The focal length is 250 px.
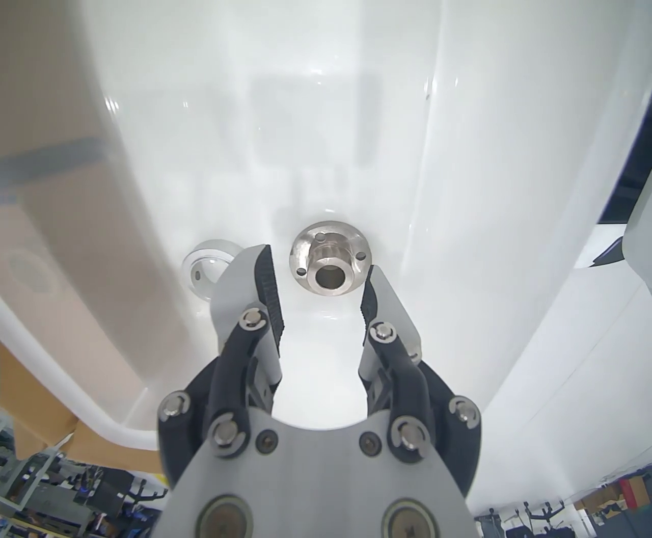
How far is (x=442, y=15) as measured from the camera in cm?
10.0

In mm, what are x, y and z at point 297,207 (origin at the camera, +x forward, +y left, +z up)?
(151, 13, 40)

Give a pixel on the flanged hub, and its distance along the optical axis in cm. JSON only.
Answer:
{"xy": [328, 266], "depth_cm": 14.6}

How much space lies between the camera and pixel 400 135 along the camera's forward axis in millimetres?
129

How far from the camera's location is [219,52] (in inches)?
4.32

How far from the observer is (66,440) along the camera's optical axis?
286 millimetres

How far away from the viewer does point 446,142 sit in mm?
130

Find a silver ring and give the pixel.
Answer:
(206, 266)

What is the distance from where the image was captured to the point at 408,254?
169 millimetres

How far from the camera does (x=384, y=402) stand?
7.2 centimetres

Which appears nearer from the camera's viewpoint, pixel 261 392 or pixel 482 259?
pixel 261 392

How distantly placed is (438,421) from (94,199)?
0.180m

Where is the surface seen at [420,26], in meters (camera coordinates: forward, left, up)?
(0.103, -0.047, 0.113)

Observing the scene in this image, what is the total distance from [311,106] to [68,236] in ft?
0.440

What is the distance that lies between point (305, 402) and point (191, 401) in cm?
22.9

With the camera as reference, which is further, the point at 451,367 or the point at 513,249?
the point at 451,367

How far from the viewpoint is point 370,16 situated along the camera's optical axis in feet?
0.335

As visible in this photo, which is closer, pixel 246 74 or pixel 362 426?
pixel 362 426

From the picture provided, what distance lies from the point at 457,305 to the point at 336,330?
100 millimetres
